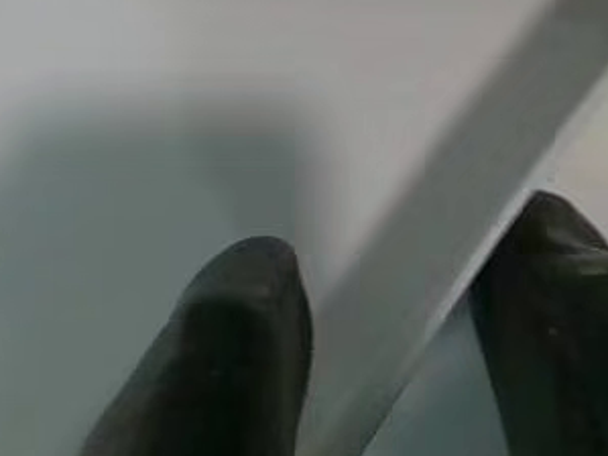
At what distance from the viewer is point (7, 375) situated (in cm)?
14.8

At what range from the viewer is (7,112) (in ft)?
0.518

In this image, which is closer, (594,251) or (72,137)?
(594,251)

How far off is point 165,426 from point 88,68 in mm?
99

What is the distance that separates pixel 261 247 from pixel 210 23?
0.064 m

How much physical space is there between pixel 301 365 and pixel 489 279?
0.022m

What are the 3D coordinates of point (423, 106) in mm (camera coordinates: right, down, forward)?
(18, -18, 122)

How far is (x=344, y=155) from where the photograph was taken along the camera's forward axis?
0.125 m

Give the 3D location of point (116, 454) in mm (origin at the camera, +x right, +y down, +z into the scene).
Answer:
(-14, 17, 65)

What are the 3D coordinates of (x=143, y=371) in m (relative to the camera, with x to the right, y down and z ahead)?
(-0.014, 0.012, 0.073)

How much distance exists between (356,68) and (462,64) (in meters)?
0.016

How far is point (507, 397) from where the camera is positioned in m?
0.084

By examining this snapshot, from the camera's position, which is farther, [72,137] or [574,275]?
[72,137]

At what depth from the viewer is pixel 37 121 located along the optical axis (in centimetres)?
15.4

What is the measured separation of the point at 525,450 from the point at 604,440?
0.045 feet

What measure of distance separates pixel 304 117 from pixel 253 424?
69mm

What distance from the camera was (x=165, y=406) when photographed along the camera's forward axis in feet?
0.221

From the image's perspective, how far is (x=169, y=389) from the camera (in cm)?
6.9

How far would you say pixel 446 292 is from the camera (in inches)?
3.80

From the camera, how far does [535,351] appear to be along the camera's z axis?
77 millimetres
